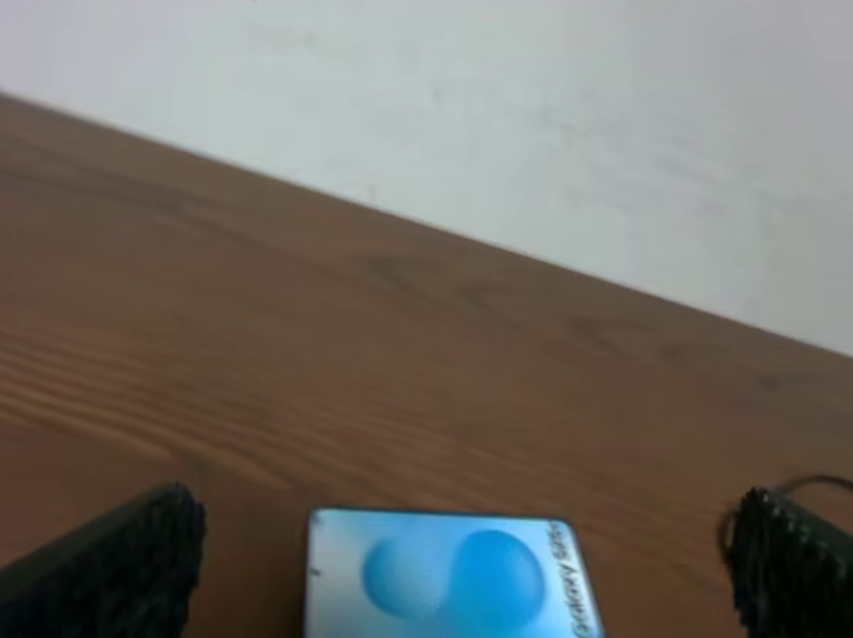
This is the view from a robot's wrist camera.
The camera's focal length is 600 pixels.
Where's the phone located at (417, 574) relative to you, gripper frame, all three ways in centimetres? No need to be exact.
Left: 3 cm, then down: 19 cm, then forward: 15 cm
